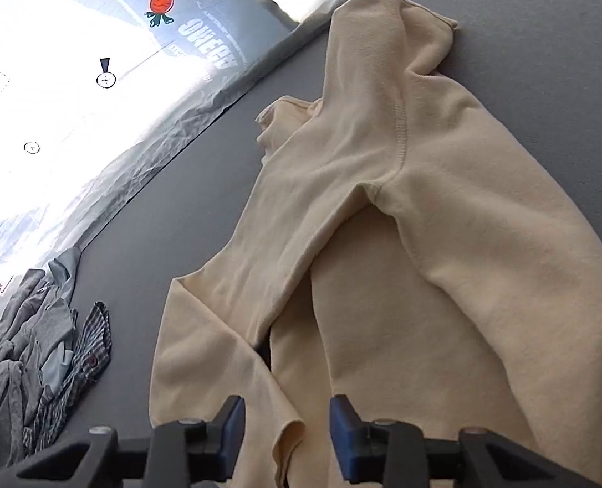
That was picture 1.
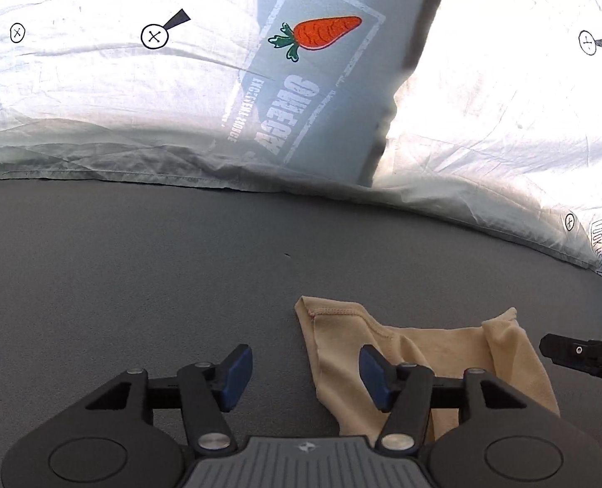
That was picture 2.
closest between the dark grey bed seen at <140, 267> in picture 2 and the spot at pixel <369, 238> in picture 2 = dark grey bed seen at <140, 267> in picture 2
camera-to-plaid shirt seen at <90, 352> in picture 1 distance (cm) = 43
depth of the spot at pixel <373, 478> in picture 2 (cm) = 4
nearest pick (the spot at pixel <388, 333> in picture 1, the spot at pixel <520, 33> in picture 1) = spot at pixel <388, 333> in picture 1
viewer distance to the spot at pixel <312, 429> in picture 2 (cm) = 16
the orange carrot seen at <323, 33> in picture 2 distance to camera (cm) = 21
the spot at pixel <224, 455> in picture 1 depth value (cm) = 9
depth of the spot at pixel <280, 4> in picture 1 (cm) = 42
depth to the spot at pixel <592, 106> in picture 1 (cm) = 18
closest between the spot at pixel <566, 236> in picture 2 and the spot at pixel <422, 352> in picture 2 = spot at pixel <422, 352> in picture 2
